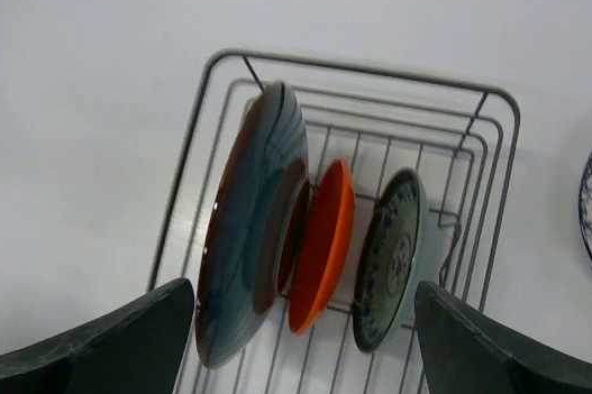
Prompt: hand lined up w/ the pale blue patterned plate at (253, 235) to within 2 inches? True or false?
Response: false

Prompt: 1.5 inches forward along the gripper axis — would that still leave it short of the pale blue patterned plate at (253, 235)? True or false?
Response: true

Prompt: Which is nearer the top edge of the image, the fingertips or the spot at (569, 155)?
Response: The spot at (569, 155) is closer to the top edge than the fingertips.

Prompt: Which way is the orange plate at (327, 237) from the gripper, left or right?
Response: For the orange plate at (327, 237), it's right.

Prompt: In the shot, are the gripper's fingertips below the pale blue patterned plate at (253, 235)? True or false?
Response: True.

